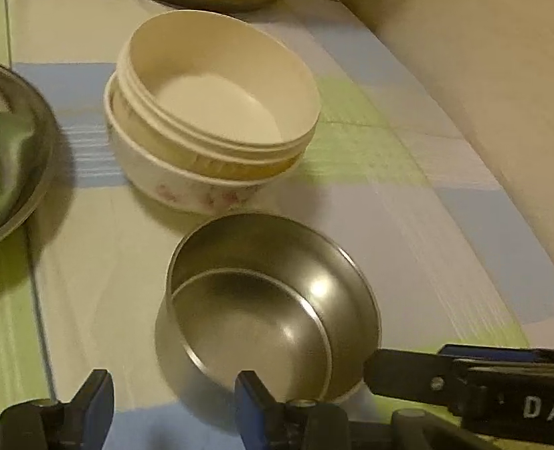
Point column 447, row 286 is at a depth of 0.374 m.
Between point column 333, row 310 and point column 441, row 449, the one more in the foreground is point column 441, row 449.
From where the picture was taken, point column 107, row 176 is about 0.316 m away.
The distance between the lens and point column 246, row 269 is 0.292 m.
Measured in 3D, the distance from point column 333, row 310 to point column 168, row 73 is 0.183 m.
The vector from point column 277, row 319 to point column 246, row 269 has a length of 0.035 m.
